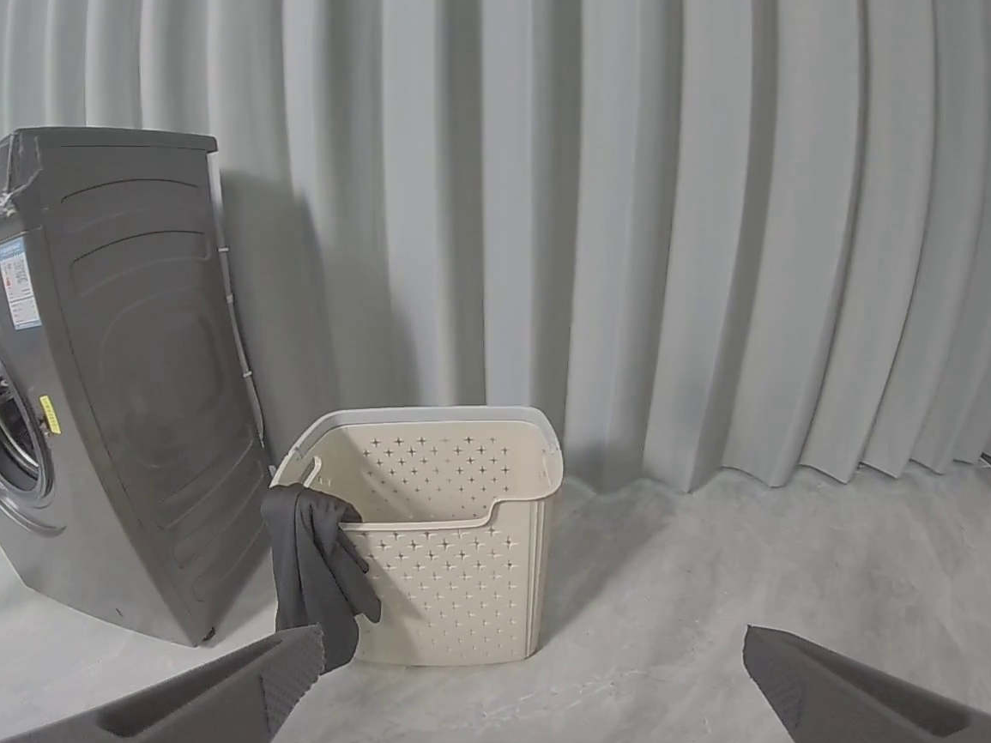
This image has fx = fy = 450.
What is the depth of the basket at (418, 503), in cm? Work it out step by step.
Physical size ≈ 41.5 cm
Edge pixels: (416, 409), (422, 665)
Size in the image = √((422 − 416)² + (665 − 409)²) = 256 px
Distance from the camera = focal length × physical size / size in the image = 450 × 41.5 / 256 = 72.9 cm
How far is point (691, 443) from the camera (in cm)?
100.5
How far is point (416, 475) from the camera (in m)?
0.77
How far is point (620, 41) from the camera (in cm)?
67.1
